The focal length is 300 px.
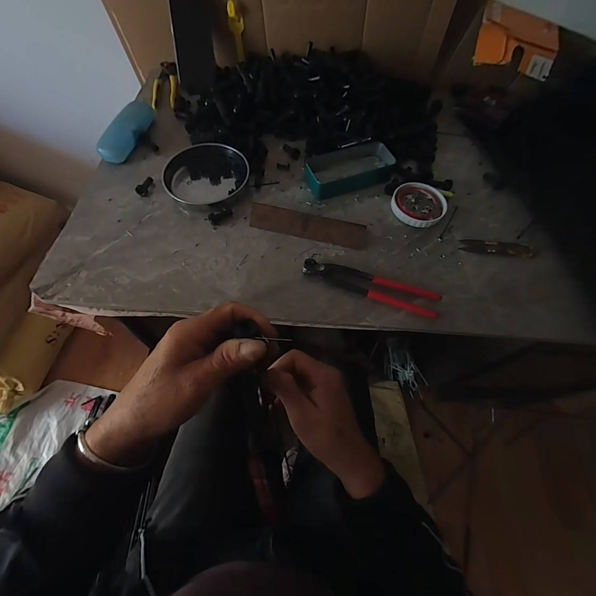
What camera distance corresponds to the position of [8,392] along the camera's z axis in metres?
1.026

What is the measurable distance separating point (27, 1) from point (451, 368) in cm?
201.9

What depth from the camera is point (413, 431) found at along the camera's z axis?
1.182m

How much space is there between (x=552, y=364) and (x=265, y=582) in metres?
1.045

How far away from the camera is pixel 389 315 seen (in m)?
0.429

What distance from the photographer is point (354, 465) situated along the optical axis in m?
0.266

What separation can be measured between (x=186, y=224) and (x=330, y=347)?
0.781m

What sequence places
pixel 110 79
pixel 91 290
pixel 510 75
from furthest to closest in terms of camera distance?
pixel 110 79, pixel 510 75, pixel 91 290

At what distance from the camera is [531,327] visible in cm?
44.6

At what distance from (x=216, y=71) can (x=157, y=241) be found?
0.451 m

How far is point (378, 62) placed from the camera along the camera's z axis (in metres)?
0.674

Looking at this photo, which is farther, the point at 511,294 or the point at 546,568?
the point at 546,568

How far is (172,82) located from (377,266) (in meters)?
0.634

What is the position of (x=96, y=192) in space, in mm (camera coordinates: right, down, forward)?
(-338, -177, 506)

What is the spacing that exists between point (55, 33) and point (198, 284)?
152.6 centimetres

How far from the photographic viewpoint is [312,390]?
0.278 m

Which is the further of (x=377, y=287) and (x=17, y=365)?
(x=17, y=365)

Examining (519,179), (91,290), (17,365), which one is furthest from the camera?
(17,365)

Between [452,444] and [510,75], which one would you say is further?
[452,444]

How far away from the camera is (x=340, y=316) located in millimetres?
421

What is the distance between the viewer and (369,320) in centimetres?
42.1

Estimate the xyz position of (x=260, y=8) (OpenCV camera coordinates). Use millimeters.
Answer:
(-76, -591, 616)

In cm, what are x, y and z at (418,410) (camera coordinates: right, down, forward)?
(46.7, 43.4, 116.7)
